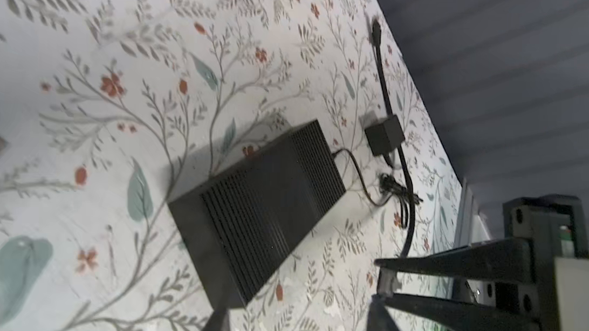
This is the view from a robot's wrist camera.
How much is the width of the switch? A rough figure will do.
7 centimeters

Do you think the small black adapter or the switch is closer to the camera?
The switch

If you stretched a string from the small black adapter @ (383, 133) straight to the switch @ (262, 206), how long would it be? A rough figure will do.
23 centimeters

